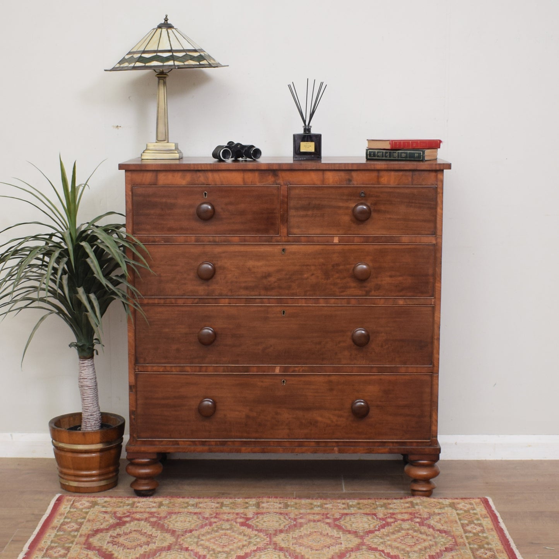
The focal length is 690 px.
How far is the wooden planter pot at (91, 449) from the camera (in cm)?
244.1
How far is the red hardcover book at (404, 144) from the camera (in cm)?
229.1
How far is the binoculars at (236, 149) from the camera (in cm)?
236.3
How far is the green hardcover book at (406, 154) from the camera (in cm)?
228.1
